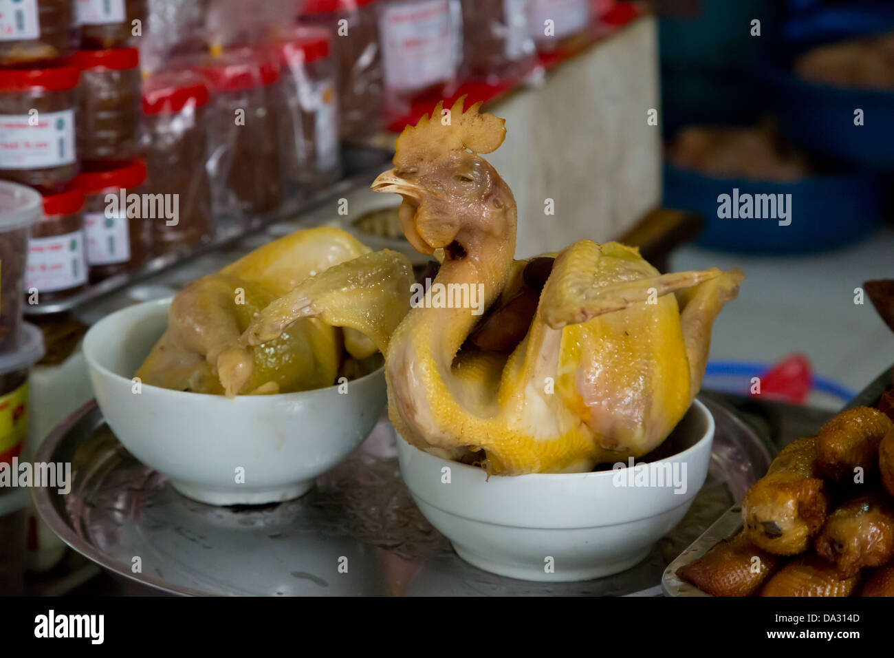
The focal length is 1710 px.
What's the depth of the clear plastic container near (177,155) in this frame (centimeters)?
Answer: 137.3 centimeters
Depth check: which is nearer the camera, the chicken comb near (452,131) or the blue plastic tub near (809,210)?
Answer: the chicken comb
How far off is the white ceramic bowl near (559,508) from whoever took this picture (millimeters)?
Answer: 960 millimeters
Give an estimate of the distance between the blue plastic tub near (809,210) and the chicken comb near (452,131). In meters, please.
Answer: 1.665 meters
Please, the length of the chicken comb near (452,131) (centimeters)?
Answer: 5.9 centimeters
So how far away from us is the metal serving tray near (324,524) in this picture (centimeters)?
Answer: 106.1 centimeters
